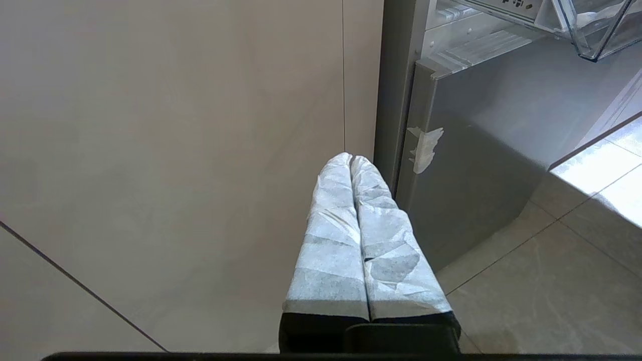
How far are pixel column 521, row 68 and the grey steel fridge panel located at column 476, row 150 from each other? 17.1 cm
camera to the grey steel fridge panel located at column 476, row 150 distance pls 67.2 cm
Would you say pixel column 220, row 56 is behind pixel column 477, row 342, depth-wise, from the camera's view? No
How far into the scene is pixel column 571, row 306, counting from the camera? 103.4 cm
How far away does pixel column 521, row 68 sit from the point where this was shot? 56.2 cm
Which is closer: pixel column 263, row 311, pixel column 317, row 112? Pixel column 317, row 112
